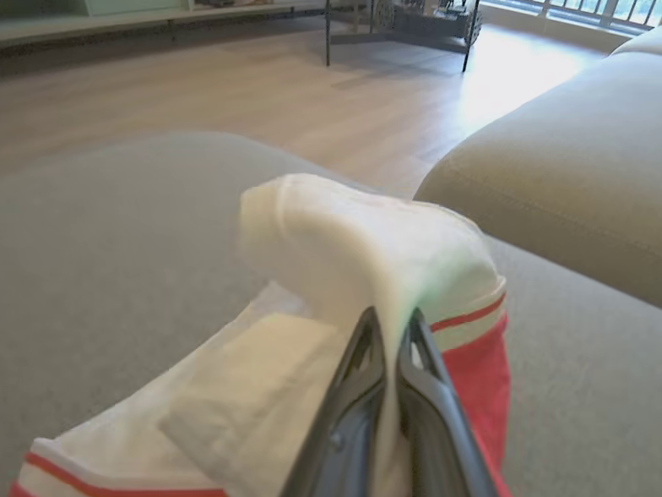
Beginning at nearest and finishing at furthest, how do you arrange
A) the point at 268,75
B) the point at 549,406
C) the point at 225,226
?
the point at 549,406 → the point at 225,226 → the point at 268,75

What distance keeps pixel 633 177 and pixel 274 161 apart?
1.331 feet

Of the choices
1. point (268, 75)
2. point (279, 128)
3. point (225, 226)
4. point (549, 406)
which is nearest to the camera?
point (549, 406)

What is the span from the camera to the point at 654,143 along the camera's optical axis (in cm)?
53.8

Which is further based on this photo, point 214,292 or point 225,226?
point 225,226

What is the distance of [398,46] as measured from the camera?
254.9 centimetres

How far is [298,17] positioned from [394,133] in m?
2.00

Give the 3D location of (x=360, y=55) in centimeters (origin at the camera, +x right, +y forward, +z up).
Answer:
(16.6, 232.4, 103.4)

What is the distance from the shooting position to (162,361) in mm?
216

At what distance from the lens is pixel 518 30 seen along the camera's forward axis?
129.38 inches

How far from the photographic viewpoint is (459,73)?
214.9 centimetres

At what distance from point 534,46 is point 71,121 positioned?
9.369ft

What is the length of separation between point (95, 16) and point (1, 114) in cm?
63.3

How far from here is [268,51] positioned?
2256 mm

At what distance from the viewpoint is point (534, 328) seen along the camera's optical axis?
0.767 feet

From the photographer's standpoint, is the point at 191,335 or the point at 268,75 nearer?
the point at 191,335

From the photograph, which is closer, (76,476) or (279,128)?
(76,476)

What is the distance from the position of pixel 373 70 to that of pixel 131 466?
7.165 feet

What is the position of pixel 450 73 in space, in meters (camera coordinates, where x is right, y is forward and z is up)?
(0.617, 2.164, 0.903)

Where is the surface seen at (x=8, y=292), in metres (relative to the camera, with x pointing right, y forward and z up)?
(-0.187, 0.263, -0.027)

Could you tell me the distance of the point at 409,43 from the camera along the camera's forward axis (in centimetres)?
243.3

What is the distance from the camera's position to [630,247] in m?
0.41

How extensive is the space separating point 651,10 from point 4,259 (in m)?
3.99
